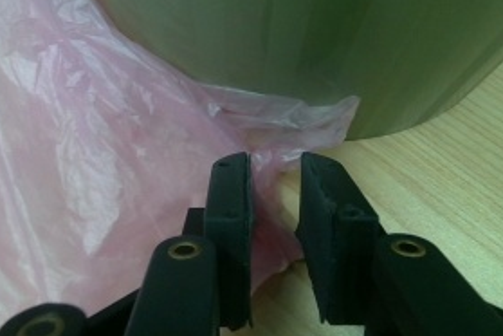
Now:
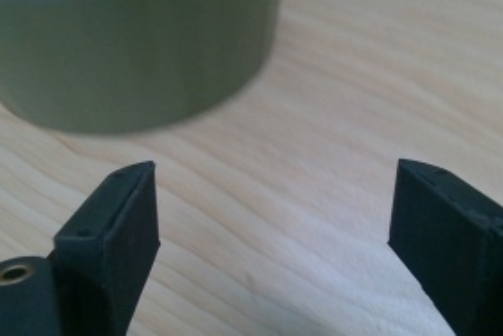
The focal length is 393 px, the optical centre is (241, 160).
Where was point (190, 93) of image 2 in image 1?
[414, 102]
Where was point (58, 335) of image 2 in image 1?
on the gripper
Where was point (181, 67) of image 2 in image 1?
[434, 69]
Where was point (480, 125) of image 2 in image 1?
out of view
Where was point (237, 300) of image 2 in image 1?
out of view
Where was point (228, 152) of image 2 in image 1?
[444, 199]
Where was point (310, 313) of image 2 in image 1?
out of view
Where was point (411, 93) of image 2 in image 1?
out of view
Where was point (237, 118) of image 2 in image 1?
[454, 144]
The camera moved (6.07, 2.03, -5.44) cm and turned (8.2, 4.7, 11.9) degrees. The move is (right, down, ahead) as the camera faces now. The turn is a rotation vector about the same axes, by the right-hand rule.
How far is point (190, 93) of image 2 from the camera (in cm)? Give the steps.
In image 1: (414, 102)
Lens distortion: small
With the camera's turn undone = (414, 102) rotated by (-8.2, -4.7, -11.9) degrees = (365, 130)
Shift in x = 365 − 190 = 175 px
Pixels from centre = 365 − 241 = 124 px
Depth = (focal length × move right − pixels from centre × move ahead) ÷ shift = (393 × 6.07 − 124 × (-5.44)) ÷ 175 = (2385.51 − (-674.56)) ÷ 175 = 3060.07 ÷ 175 = 17.5 cm
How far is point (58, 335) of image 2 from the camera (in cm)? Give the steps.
In image 1: it moves with the camera, so can't triangulate
Estimated depth ≈ 5.2 cm
